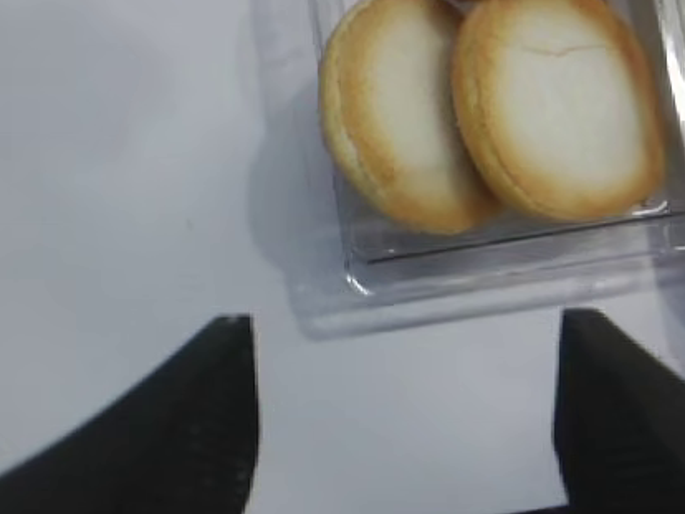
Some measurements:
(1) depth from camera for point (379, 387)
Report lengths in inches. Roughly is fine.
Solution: 13 in
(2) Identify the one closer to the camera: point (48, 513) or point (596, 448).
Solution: Point (48, 513)
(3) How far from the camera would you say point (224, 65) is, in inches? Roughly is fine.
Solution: 14 in
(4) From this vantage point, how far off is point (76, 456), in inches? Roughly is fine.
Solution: 3 in
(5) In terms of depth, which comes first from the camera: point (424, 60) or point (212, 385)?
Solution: Point (212, 385)
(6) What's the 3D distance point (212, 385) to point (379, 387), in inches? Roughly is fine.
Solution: 9 in
